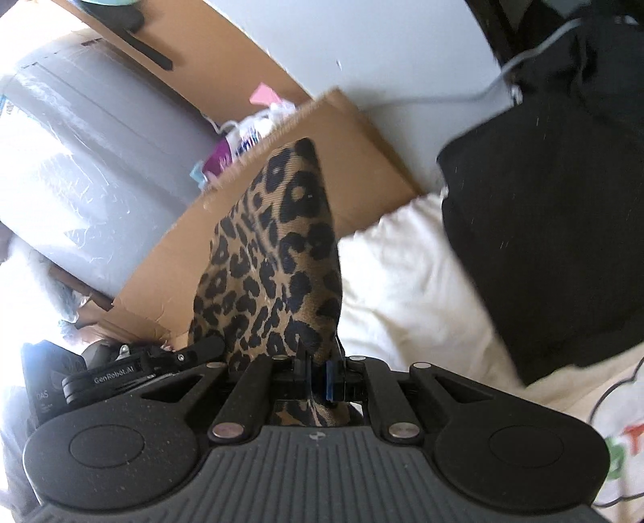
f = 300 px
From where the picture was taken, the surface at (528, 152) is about 0.250 m away.
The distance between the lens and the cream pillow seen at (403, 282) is 0.341 m.
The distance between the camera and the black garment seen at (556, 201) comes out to 0.211 m.
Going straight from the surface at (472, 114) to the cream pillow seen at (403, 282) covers 0.243 m.
